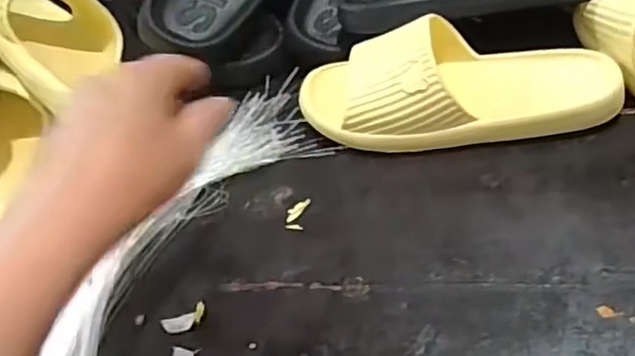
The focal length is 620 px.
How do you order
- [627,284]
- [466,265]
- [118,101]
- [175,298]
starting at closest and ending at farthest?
[118,101] < [627,284] < [466,265] < [175,298]

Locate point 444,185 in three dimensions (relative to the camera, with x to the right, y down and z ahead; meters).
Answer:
(0.091, 0.006, 0.439)

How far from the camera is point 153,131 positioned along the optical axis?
1.027 ft

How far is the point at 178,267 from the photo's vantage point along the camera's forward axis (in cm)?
44.9

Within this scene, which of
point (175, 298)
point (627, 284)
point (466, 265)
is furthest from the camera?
point (175, 298)

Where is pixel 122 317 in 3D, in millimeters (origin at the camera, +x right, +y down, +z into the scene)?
(-115, 85, 428)

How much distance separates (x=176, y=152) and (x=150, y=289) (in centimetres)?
15.4

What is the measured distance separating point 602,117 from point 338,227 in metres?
0.208

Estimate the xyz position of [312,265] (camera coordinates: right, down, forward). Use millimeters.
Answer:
(-1, 57, 423)

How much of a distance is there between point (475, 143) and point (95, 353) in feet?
0.910

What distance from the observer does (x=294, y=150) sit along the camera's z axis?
0.503 metres

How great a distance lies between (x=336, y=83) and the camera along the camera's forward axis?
0.501 m

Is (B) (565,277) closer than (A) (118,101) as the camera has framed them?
No

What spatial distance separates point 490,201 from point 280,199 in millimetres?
151

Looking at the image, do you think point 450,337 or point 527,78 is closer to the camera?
point 450,337

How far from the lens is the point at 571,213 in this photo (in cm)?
39.5

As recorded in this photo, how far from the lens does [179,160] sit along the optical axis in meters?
0.319

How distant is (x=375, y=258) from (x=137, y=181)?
17.0 centimetres

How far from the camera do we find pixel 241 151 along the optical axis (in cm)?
50.3

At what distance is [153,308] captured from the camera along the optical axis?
432mm

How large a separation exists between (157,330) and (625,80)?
37.3 cm

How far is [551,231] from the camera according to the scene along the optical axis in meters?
0.390

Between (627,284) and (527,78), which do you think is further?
(527,78)
